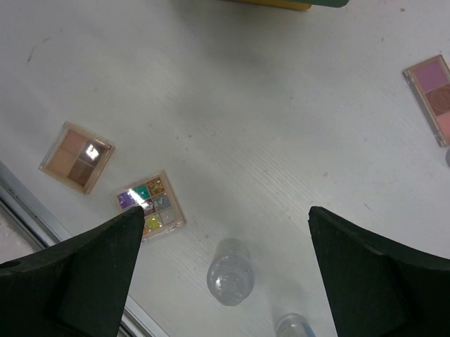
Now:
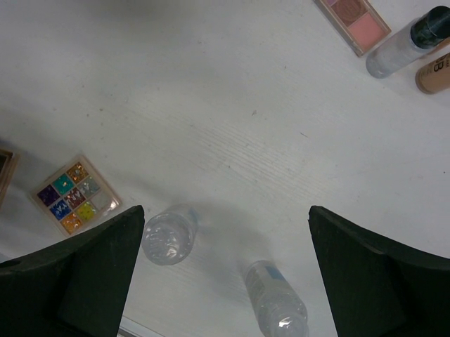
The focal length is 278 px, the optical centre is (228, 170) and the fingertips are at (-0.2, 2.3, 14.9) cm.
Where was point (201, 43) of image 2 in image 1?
[293, 98]
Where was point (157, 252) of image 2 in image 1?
[224, 292]
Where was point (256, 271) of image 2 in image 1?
[292, 325]
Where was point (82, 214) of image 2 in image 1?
[149, 223]
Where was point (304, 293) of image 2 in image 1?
out of view
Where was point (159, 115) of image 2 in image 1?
[238, 154]
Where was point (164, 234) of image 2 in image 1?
[232, 277]
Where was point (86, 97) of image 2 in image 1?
[180, 121]
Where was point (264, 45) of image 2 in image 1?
[351, 115]
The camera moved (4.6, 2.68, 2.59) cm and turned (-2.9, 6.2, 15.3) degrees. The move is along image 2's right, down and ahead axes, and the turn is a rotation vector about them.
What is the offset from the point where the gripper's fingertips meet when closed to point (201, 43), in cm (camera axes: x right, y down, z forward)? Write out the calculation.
In image 1: (293, 98)
Lens distortion: small
Corrected for the turn = (293, 98) rotated by (2.9, -6.2, -15.3) degrees = (240, 73)
Shift in x = 240 - 201 = 39 px
Pixels from centre = 240 - 228 = 12 px
Depth = (focal length * move right - pixels from centre * move ahead) / shift = (278 * 4.6 - 12 * 2.59) / 39 = (1278.8 - 31.08) / 39 = 1247.72 / 39 = 32.0 cm
Right of the camera ~ -3.1 cm
Down from the camera ~ -14.9 cm
From the fingertips = (right, down, depth) - fingertips = (-3.1, -14.9, 32.0) - (-0.2, 2.3, 14.9) = (-2.9, -17.2, 17.1) cm
Between the fingers? no
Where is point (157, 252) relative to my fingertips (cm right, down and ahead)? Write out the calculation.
In image 1: (224, 292)
Lens distortion: small
Corrected for the turn = (224, 292) rotated by (2.9, -6.2, -15.3) degrees = (224, 277)
Shift in x = 224 - 157 = 67 px
Pixels from centre = 224 - 228 = -4 px
Depth = (focal length * move right - pixels from centre * move ahead) / shift = (278 * 4.6 - (-4) * 2.59) / 67 = (1278.8 - (-10.36)) / 67 = 1289.16 / 67 = 19.2 cm
Right of the camera = (x - centre x) * depth / focal length = (157 - 228) * 19.2 / 278 = -4.9 cm
Down from the camera = (y - centre y) * depth / focal length = (252 - 170) * 19.2 / 278 = 5.7 cm
From the fingertips = (right, down, depth) - fingertips = (-4.9, 5.7, 19.2) - (-0.2, 2.3, 14.9) = (-4.7, 3.4, 4.3) cm
Between the fingers? no
